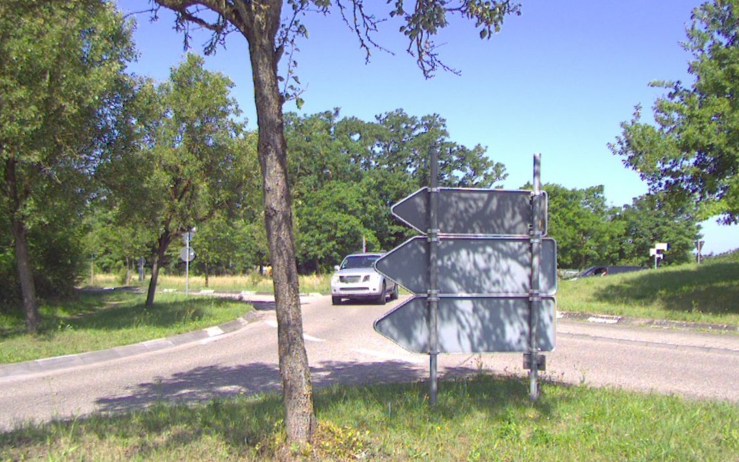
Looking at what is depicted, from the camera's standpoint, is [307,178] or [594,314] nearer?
[594,314]

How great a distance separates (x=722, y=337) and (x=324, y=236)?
5984cm

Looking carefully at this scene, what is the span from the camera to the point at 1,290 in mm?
19425

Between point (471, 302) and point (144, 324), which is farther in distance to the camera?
point (144, 324)

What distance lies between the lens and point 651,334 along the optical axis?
40.7ft

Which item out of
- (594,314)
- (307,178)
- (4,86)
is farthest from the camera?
(307,178)

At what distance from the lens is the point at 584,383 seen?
23.2 ft

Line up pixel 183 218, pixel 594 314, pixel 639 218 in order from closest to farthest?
pixel 594 314 → pixel 183 218 → pixel 639 218

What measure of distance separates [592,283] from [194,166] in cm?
1263

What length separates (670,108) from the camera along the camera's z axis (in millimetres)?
16626

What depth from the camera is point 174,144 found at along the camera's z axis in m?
17.1

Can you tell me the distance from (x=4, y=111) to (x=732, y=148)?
13.8 m

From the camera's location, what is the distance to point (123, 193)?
13.1 m

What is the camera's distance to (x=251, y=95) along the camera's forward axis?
12.5 ft

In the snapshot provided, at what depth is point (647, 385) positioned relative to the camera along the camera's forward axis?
792cm

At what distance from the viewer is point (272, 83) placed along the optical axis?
3.91m

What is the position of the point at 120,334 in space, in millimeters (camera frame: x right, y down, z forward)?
(-4602, 1827, 11351)

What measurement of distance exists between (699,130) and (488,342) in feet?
33.2

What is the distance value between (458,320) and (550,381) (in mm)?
1835

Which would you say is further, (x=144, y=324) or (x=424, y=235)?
(x=144, y=324)

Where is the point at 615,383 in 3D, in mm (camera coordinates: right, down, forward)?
(2908, 1766, 8097)

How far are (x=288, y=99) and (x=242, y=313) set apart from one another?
13.4 metres

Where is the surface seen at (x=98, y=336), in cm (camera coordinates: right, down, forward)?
(-487, 182, 1102)
